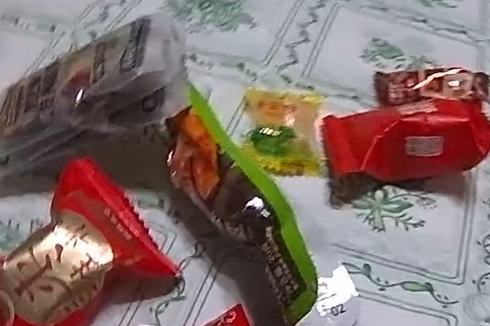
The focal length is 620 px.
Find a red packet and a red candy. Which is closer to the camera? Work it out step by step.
Red packet: pixel (37, 295), depth ≈ 17.0 cm
Red candy: pixel (430, 138), depth ≈ 22.1 cm
Comparison: 17.0 < 22.1
Answer: red packet
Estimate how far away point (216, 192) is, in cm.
19.2
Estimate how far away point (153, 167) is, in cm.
23.7
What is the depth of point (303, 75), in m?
0.28
